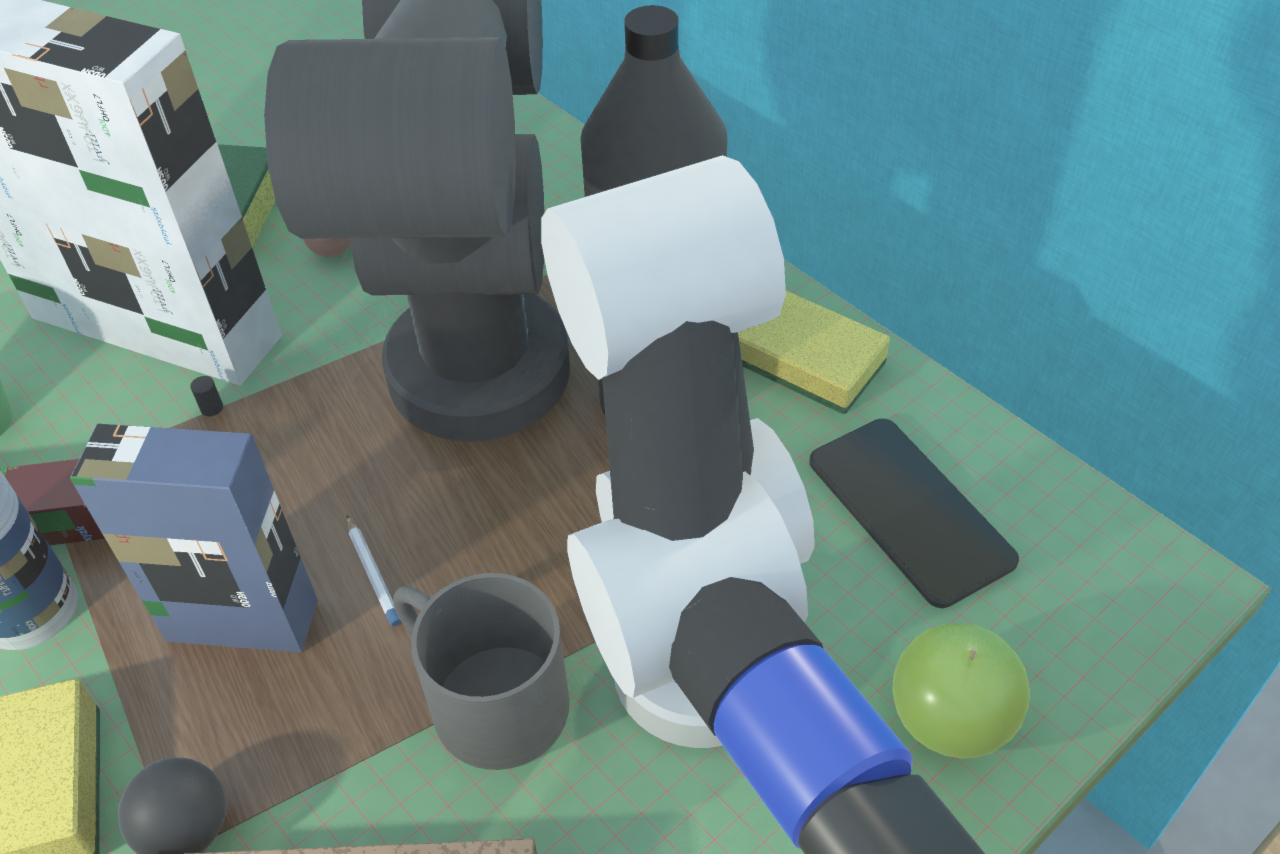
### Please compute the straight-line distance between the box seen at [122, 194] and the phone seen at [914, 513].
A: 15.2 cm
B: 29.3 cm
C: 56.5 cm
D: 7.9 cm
C

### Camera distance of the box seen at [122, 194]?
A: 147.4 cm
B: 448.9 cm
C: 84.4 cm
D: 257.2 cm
C

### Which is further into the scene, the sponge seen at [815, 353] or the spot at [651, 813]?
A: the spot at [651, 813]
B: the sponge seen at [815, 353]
B

